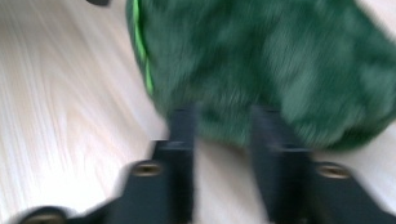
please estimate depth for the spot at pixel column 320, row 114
About 0.115 m
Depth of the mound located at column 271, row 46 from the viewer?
About 0.134 m
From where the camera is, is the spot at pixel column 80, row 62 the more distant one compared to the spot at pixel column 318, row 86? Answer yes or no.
Yes
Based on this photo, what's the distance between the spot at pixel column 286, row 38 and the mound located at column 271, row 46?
About 0.008 m
